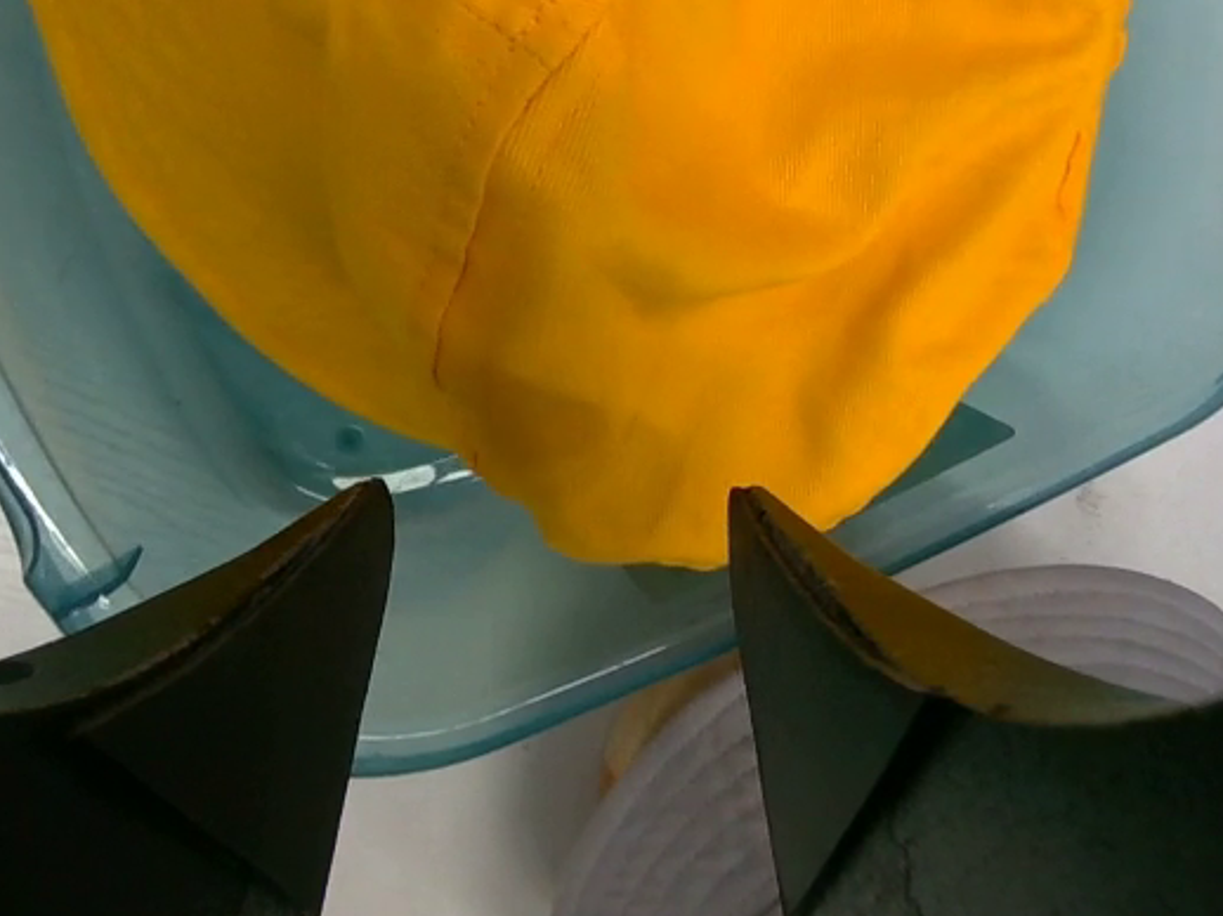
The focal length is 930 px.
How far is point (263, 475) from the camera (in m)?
0.27
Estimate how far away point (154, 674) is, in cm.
7.4
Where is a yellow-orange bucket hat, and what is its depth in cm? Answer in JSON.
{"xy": [638, 156], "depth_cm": 13.4}
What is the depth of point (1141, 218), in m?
0.31
